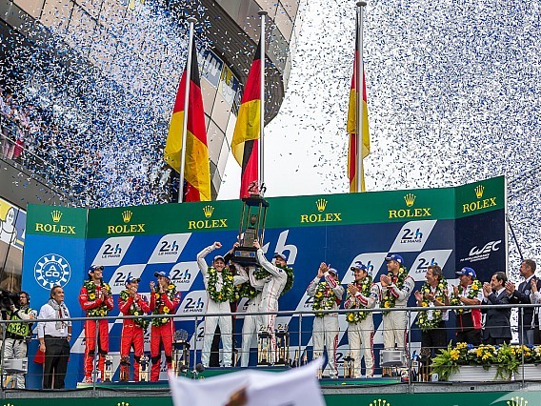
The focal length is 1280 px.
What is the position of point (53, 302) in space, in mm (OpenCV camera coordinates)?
(-3405, 1564, 20071)

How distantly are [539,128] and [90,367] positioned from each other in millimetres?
15334

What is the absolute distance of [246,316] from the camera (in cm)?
1982

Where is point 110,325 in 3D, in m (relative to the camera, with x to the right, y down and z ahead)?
(-2.82, 2.15, 22.43)

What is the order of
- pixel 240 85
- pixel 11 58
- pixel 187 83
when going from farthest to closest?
pixel 240 85 > pixel 11 58 > pixel 187 83

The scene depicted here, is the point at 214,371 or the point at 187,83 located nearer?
the point at 214,371

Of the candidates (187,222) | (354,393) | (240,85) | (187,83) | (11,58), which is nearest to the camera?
(354,393)

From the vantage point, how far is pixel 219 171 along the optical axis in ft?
157

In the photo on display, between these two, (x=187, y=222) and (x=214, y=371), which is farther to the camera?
(x=187, y=222)

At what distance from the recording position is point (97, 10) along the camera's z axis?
3607 centimetres

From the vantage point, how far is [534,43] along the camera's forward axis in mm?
31737

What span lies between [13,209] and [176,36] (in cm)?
1068

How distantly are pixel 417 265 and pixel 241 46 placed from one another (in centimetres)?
2456

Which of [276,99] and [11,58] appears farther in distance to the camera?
[276,99]

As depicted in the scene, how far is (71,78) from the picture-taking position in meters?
35.9

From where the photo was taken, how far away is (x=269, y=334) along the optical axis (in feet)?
64.1

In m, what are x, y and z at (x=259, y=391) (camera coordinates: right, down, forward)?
(-0.05, 0.94, 6.36)

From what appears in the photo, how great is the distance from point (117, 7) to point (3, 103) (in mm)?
7508

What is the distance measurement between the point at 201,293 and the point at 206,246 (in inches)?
33.0

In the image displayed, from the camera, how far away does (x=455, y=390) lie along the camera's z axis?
17.8m

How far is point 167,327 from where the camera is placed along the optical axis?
1970 centimetres

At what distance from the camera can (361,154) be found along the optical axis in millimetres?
25554

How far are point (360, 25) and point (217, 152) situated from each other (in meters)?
20.2
